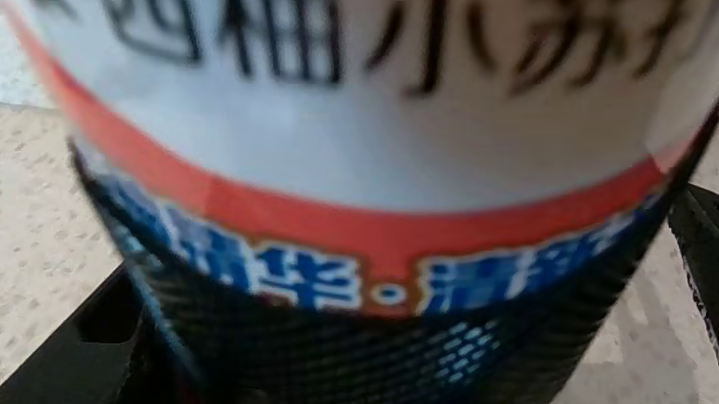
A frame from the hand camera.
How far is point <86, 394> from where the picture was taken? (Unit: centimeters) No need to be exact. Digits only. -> 7
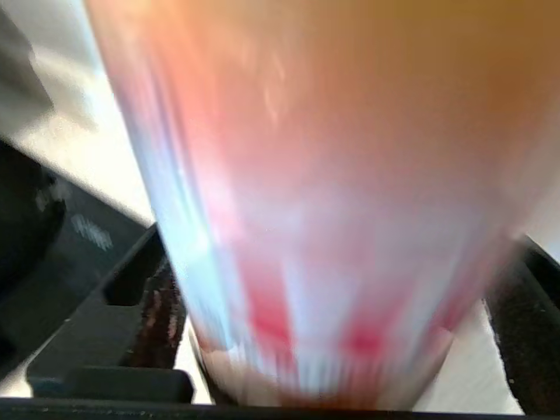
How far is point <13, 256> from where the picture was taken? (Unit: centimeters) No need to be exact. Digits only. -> 24
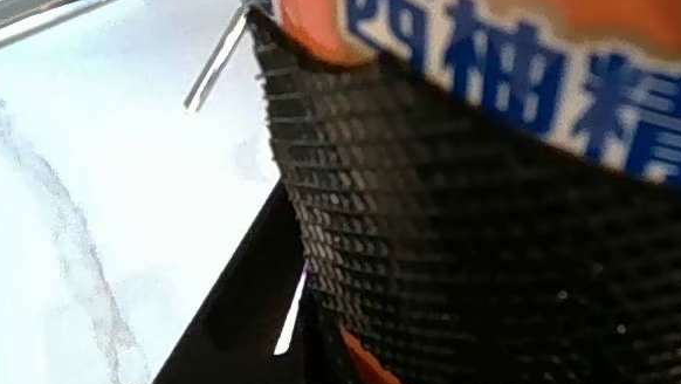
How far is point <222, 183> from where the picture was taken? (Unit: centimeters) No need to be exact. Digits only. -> 66
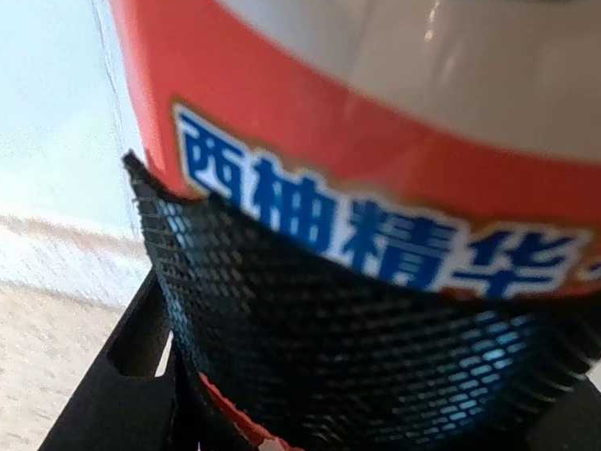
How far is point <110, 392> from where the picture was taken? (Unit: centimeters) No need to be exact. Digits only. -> 8
